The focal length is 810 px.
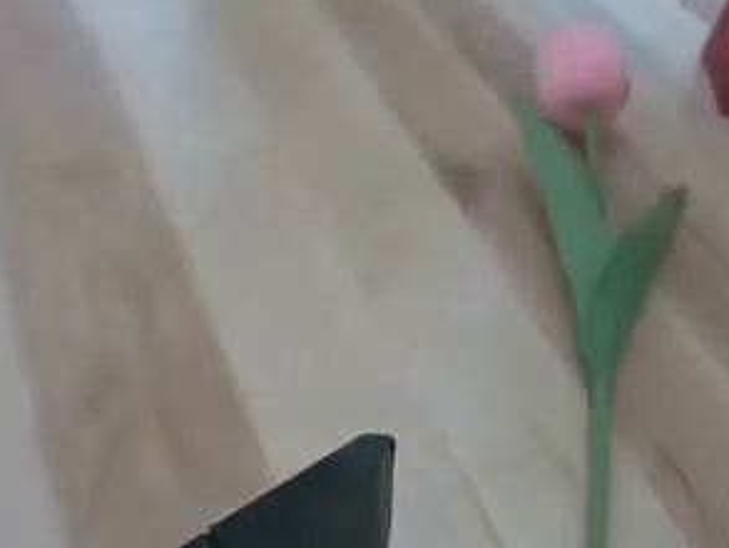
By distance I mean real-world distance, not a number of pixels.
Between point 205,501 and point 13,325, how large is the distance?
0.250ft

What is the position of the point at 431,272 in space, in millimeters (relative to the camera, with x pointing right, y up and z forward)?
(22, 0, 252)

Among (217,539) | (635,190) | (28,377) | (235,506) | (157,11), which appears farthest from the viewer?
(157,11)

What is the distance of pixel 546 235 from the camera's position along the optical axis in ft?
0.88

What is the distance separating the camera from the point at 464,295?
0.25 metres

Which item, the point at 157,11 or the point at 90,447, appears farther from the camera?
the point at 157,11

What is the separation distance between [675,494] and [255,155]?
176mm

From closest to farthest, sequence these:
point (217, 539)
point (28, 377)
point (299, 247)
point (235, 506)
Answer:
1. point (217, 539)
2. point (235, 506)
3. point (28, 377)
4. point (299, 247)

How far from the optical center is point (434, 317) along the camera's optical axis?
9.42 inches

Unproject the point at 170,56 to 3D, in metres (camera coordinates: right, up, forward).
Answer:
(-0.071, 0.081, 0.325)

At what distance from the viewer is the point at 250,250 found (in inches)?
10.02

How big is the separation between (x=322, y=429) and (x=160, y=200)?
10.0 cm

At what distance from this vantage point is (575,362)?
0.753 feet

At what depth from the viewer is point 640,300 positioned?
9.67 inches

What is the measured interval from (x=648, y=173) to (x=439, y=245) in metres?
0.09

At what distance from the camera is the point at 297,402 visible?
216mm

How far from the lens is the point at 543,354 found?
0.758ft

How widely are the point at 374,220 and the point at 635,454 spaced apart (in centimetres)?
11.3

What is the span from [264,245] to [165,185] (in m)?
0.04

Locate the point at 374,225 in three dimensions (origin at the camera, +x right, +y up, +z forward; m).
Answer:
(0.004, 0.015, 0.265)

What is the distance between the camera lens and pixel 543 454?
0.21 metres

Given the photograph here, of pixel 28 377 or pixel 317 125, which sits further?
pixel 317 125

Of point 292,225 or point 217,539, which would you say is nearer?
point 217,539
